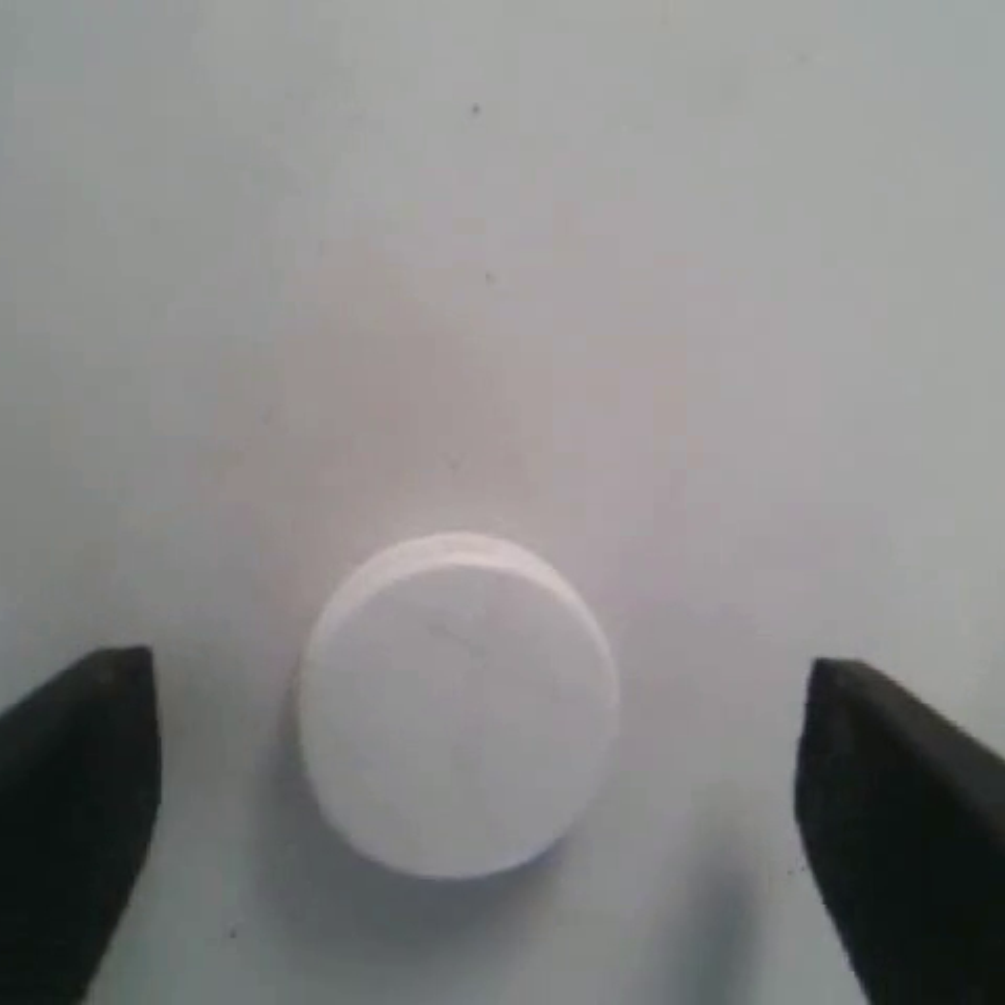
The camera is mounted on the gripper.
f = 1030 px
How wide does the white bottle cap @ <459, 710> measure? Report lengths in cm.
3.9 cm
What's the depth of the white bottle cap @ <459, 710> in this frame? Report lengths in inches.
4.8 in
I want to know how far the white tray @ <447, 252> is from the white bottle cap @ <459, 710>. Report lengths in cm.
5.6 cm
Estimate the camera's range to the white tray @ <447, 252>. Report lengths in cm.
12.8 cm
